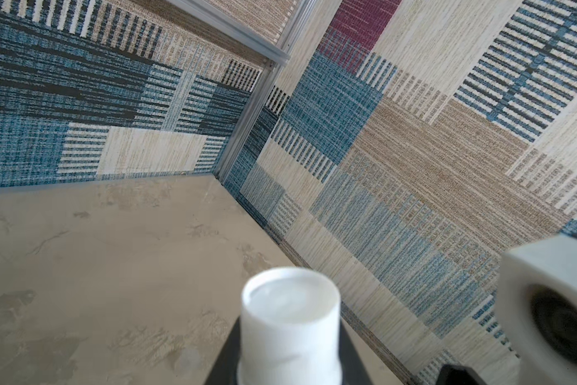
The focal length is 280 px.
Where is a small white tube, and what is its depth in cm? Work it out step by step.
Position in the image: (290, 366)
Edges: (241, 348), (337, 348)
Size in the image = 337 - 241 = 96 px
True size ≈ 2.2 cm
Depth = focal length × true size / size in the image = 280 × 2.2 / 96 = 6.4 cm
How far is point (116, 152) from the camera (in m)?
0.597
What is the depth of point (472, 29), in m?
0.544
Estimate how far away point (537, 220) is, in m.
0.511
